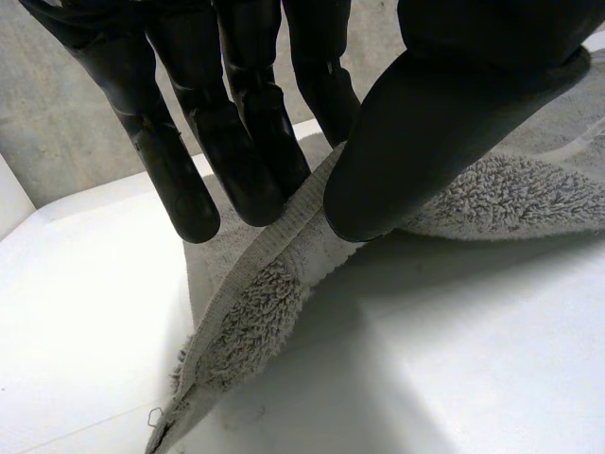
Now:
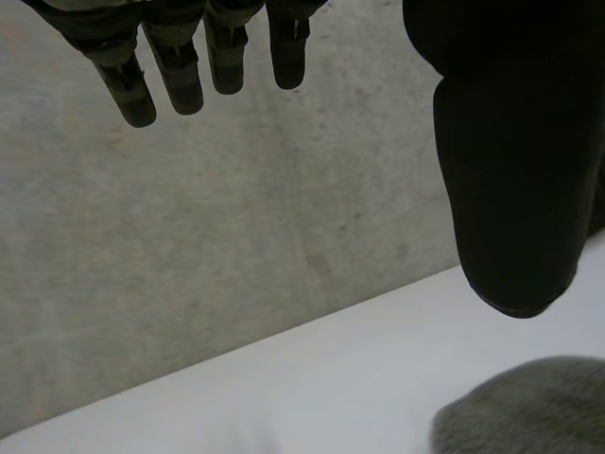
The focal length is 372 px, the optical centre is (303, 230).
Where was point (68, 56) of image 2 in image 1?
out of view
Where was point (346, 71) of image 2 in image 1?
out of view
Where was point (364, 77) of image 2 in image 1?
out of view
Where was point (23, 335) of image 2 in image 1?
[53, 103]
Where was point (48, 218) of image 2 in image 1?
out of view
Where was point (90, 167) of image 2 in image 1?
out of view
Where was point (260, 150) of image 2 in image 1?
out of view
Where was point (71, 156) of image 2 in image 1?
out of view
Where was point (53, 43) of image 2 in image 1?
out of view
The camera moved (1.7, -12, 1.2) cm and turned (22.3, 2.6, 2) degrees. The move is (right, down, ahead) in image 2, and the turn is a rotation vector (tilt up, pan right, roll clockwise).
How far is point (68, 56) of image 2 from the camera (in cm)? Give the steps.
Match in image 1: out of view, so can't triangulate
Depth: about 58.4 cm
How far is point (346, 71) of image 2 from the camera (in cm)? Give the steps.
Match in image 1: out of view, so can't triangulate
Depth: about 72.4 cm
